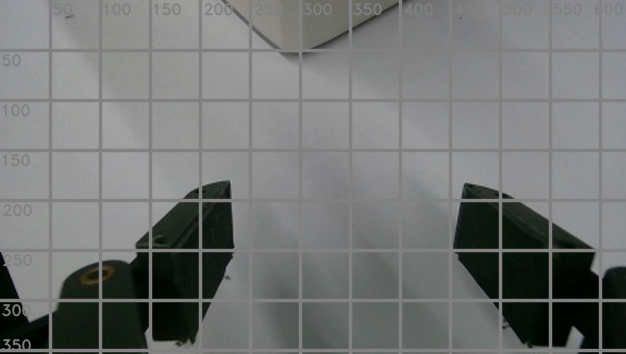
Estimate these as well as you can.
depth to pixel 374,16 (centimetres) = 20
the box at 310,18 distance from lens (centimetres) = 15
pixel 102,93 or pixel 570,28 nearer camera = pixel 102,93
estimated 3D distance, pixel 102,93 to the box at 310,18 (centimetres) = 11
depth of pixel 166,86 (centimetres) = 16
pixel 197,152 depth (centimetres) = 15
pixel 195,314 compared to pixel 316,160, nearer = pixel 195,314
